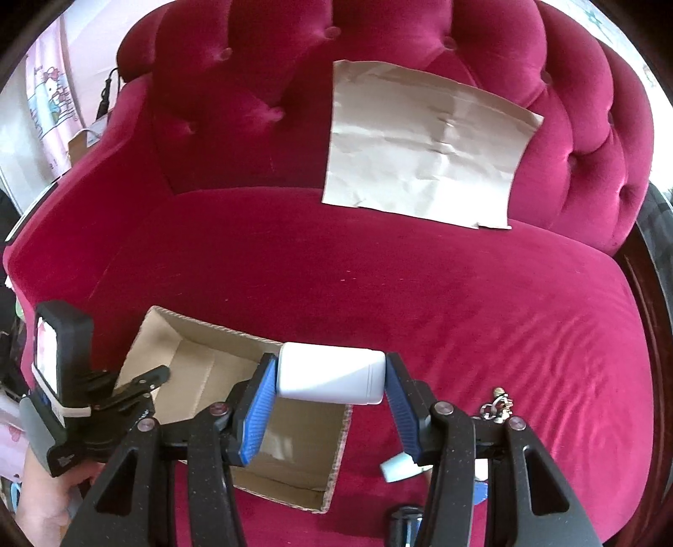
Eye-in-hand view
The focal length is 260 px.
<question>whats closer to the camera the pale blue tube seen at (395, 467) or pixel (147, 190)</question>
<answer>The pale blue tube seen at (395, 467)</answer>
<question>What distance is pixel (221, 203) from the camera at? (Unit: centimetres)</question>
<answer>Roughly 40.9cm</answer>
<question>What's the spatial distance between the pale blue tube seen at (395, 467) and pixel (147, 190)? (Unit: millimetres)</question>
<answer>Roughly 608mm</answer>
